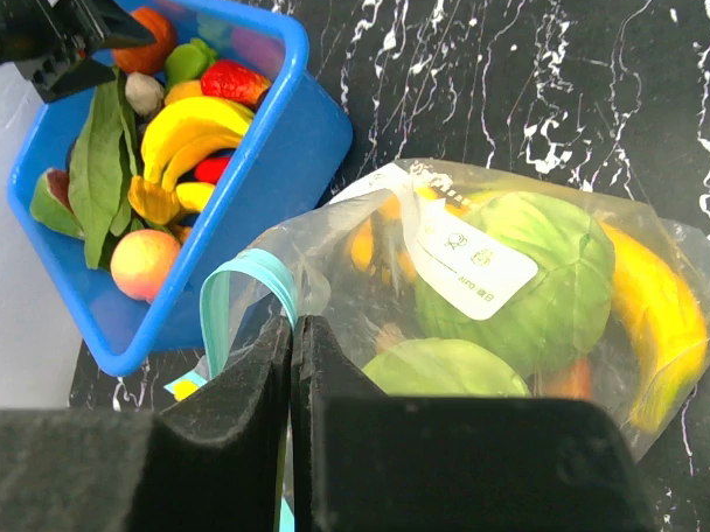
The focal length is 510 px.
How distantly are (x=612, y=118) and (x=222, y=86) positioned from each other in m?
0.360

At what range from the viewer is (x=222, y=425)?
0.240 ft

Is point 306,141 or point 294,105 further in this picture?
point 306,141

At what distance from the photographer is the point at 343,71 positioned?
49.2 cm

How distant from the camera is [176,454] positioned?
4.1cm

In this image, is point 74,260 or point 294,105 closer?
point 294,105

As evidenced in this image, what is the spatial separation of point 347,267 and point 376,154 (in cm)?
28.1

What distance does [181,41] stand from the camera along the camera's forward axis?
1.918 feet

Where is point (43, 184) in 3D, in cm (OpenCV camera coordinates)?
(-34.7, -9.1, 54.0)

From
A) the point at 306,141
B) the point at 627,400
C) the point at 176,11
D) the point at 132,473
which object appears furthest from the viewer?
the point at 176,11

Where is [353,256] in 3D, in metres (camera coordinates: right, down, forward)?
(-0.001, -0.004, 0.189)

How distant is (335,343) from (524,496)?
0.303ft

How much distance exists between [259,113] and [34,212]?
1.161 feet

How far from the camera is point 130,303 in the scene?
1.562 ft

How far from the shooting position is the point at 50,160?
598mm

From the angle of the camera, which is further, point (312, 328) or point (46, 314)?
point (46, 314)

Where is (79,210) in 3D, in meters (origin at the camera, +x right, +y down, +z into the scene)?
(-0.287, -0.058, 0.508)

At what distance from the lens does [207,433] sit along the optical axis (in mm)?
68

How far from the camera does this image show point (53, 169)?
1.883ft

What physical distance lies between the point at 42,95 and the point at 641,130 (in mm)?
504

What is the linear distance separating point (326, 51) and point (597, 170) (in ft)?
0.976

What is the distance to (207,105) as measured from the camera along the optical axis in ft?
1.488

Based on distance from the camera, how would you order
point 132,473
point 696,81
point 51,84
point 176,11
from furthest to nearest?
point 176,11
point 51,84
point 696,81
point 132,473
